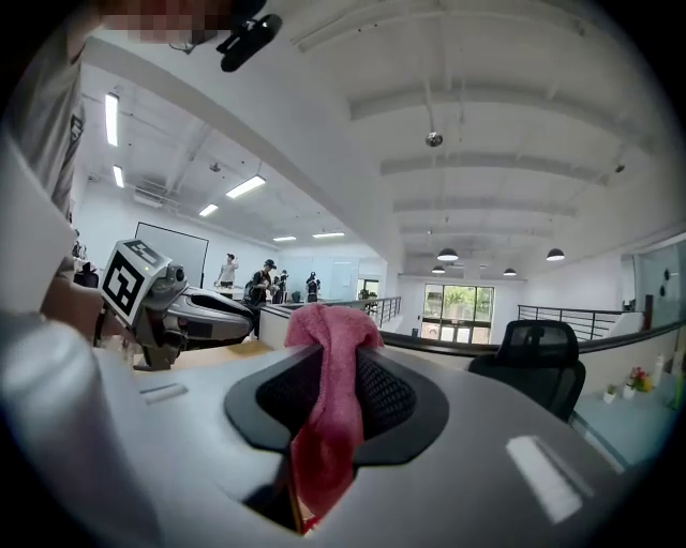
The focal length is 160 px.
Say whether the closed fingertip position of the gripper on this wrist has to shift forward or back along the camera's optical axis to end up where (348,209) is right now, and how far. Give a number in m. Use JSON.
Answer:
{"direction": "forward", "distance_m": 2.026}

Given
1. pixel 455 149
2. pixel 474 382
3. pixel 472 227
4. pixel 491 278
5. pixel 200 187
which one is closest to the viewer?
pixel 474 382

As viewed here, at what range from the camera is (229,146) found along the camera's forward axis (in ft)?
7.640

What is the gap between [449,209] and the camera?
357.1 centimetres

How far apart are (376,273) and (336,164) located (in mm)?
4043

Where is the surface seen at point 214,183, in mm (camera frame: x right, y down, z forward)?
(-3446, -2305, 3424)

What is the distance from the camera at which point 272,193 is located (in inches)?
161.88

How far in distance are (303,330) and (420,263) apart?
22.061 ft

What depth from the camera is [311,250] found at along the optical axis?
6.335 metres

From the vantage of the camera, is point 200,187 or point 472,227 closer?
point 200,187

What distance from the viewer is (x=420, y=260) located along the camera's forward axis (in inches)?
238.47

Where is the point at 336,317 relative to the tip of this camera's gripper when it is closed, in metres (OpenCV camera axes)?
(0.003, -0.019, 0.002)

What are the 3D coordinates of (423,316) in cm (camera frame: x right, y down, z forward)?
(326.0, 191.5, 590.0)

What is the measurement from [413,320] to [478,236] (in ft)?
12.899

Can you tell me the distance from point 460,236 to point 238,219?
7771 mm

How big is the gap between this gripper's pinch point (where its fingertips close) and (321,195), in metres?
1.786

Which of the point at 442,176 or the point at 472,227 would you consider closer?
the point at 442,176

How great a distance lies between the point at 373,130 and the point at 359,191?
1.030 metres

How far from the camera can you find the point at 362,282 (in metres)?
5.610

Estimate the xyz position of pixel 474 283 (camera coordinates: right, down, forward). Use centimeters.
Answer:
(506.4, 56.9, 517.5)

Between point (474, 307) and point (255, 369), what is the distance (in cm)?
730.8

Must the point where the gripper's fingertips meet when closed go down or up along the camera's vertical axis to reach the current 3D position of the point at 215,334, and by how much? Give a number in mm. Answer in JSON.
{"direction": "down", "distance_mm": 26}

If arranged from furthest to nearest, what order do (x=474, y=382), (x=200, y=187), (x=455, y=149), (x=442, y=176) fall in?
(x=200, y=187)
(x=442, y=176)
(x=455, y=149)
(x=474, y=382)

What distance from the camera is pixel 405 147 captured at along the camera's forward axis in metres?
2.318

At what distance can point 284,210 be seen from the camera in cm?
508.6

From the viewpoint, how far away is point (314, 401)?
0.298 ft
